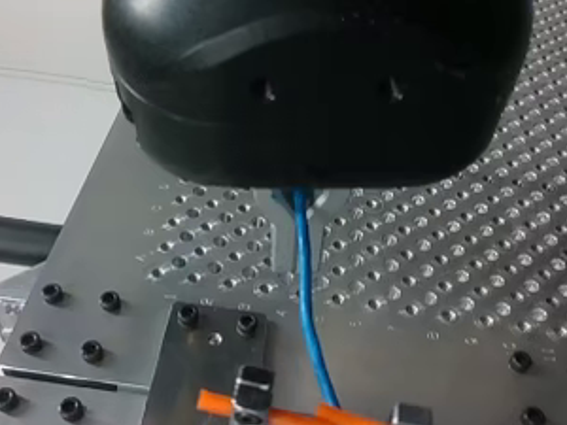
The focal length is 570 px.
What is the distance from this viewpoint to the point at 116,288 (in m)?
0.305

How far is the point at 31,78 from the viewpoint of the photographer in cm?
161.1

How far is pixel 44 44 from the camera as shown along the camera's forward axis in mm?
1525

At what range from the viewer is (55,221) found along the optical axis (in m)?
1.260

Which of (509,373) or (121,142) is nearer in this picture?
(509,373)

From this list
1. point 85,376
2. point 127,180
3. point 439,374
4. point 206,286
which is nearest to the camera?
point 85,376

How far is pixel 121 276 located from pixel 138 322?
0.106 ft

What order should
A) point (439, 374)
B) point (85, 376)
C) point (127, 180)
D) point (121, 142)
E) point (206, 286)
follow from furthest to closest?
point (121, 142) > point (127, 180) > point (206, 286) > point (439, 374) > point (85, 376)

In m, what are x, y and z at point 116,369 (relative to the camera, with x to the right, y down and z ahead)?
(-0.080, 0.075, 0.271)

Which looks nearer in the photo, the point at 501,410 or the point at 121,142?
the point at 501,410

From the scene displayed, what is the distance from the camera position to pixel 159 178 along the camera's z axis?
14.51 inches

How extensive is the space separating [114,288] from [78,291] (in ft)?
0.061

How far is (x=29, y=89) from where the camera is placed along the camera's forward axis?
1.576 m

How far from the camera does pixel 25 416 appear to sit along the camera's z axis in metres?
0.250

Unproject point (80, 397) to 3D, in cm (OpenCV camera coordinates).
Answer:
(-9.4, 8.5, 26.0)

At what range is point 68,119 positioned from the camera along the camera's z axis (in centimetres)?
150.4

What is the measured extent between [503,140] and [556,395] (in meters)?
0.207

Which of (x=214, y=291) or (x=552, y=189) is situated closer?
(x=214, y=291)

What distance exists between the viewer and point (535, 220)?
38.0 centimetres

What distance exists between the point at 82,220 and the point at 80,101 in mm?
1350

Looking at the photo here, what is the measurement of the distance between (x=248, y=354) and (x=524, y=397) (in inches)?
5.37

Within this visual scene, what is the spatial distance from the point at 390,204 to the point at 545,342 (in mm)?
119

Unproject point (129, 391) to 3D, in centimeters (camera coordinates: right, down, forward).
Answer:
(-7.2, 8.4, 26.5)
